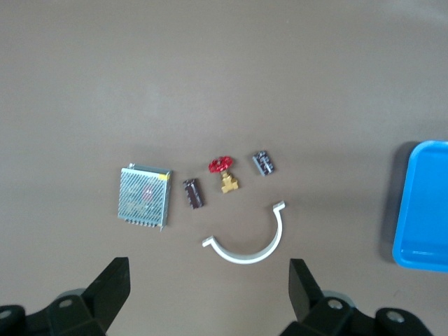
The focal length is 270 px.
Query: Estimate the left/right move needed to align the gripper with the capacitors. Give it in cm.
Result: Left by 5.9 cm
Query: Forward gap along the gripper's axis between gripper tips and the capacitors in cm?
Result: 41.5 cm
